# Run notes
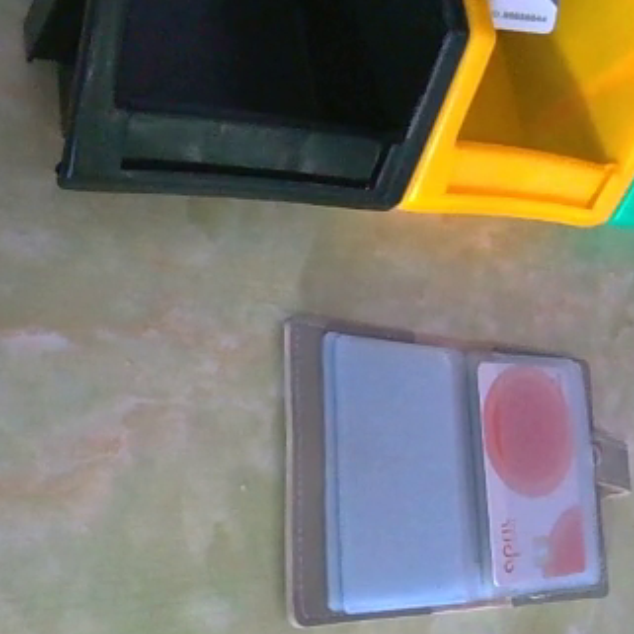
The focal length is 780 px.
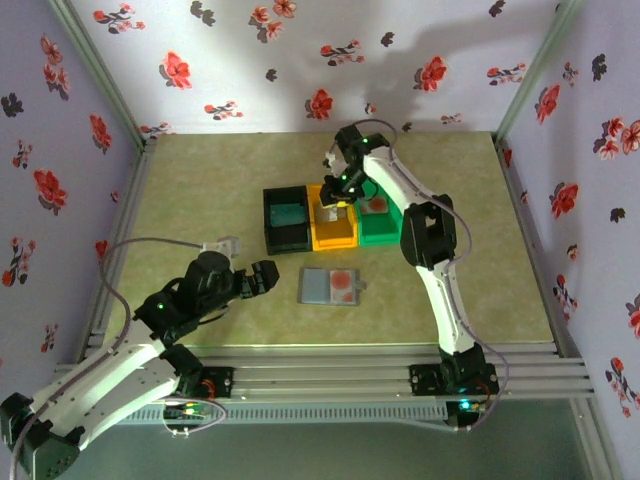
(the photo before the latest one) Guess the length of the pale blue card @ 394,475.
3.7 inches
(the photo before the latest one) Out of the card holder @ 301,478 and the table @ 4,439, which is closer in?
The table
